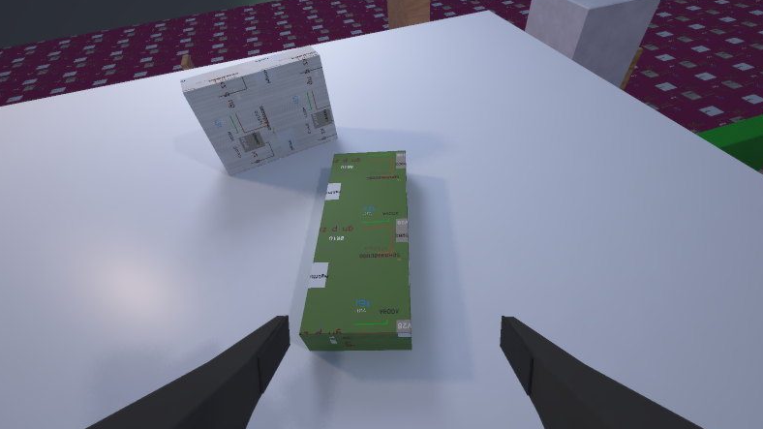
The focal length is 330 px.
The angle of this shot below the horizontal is 48 degrees.
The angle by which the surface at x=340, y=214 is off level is 0 degrees.
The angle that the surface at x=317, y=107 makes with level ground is 90 degrees.
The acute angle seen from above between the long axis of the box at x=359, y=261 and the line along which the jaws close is 90 degrees.
